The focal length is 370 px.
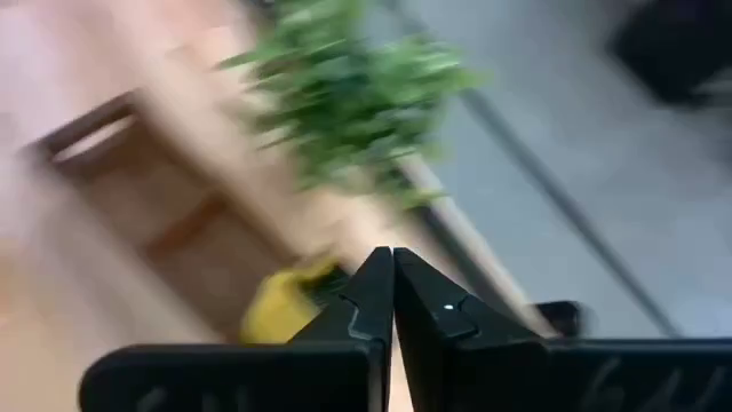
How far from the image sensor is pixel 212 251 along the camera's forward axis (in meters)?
0.285

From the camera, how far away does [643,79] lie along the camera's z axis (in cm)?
203.2

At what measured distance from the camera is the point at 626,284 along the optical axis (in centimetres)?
149.9

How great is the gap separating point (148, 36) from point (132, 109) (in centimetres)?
8.4

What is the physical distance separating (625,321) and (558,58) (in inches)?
52.67

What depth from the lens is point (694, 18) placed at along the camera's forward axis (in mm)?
1754

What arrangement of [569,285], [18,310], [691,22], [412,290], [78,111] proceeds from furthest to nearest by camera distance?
1. [691,22]
2. [569,285]
3. [78,111]
4. [18,310]
5. [412,290]

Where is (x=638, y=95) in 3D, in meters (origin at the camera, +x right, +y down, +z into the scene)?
(1.534, -0.604, 2.040)

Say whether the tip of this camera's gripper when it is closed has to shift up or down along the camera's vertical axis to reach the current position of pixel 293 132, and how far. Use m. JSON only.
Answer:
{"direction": "up", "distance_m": 0.064}

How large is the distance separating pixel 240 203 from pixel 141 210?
0.072 m

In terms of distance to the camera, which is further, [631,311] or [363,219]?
[631,311]

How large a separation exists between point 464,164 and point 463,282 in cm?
124.9

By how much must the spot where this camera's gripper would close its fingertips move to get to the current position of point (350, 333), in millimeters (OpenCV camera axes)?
(-13, 2, -50)

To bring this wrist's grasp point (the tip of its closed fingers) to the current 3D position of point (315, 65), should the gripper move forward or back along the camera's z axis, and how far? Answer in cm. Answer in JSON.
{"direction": "forward", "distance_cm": 10.5}

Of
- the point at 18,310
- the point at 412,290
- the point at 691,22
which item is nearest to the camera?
the point at 412,290

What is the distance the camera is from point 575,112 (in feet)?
6.000

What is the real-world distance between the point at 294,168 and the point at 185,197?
0.302 ft

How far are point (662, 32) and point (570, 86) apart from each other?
533 millimetres

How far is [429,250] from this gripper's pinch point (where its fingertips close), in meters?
0.238

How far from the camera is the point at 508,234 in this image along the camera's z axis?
4.711ft

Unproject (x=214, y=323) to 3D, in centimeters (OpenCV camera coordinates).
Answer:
(-10.8, 8.6, 26.7)

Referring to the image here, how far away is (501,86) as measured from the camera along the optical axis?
175.5cm

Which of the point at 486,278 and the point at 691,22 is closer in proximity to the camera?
the point at 486,278

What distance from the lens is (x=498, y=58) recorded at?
1.825 m

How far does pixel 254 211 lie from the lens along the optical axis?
30.6 centimetres

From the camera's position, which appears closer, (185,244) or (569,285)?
(185,244)

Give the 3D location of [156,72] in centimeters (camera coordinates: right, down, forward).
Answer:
(-18.3, -11.6, 32.5)
